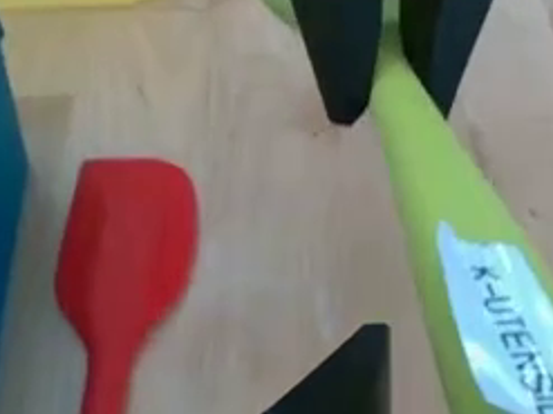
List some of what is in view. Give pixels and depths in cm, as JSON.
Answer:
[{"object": "red spatula", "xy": [124, 267], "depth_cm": 22.5}]

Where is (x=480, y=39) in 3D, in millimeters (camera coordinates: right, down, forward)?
(84, -69, 289)

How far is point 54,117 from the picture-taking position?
267 mm

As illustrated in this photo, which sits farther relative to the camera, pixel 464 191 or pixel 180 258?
pixel 180 258

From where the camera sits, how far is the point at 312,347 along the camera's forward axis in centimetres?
21.0

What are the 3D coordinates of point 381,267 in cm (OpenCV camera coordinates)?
(3.3, 1.9, 22.6)

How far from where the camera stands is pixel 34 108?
0.27 metres

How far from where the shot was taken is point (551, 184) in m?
0.24

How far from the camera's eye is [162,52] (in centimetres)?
28.6

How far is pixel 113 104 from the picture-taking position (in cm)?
27.1

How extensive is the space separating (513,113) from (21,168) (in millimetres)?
171

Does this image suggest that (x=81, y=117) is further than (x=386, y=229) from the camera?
Yes

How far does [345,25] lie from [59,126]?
0.17m

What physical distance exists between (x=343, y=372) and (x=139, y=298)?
14.1cm

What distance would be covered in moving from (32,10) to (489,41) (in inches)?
7.13

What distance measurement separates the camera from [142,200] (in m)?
0.24

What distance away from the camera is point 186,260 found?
227mm
